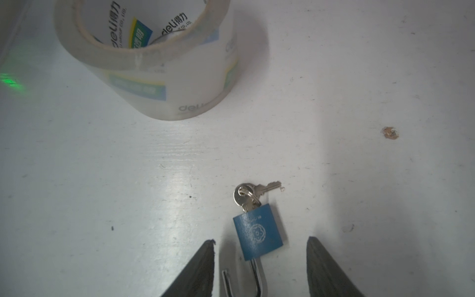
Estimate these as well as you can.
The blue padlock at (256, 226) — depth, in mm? approx. 100 millimeters
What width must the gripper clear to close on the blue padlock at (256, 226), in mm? approx. 24 millimeters
